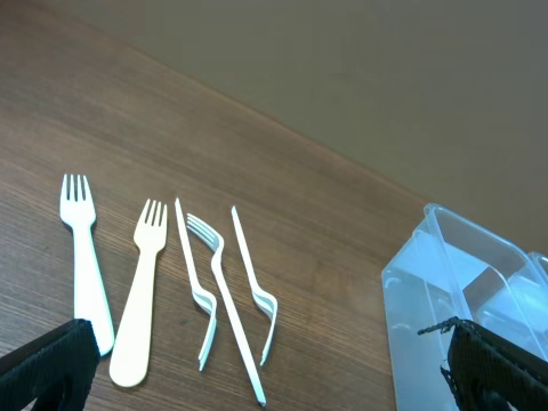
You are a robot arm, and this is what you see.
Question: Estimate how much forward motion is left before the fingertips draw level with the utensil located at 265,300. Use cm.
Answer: 17.5 cm

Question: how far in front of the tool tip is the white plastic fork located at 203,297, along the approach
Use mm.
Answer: 156 mm

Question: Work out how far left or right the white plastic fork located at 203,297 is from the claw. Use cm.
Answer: left 5.5 cm

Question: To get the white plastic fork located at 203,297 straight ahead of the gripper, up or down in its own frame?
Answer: down

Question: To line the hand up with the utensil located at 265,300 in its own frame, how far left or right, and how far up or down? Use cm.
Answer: left 0.8 cm; down 13.7 cm

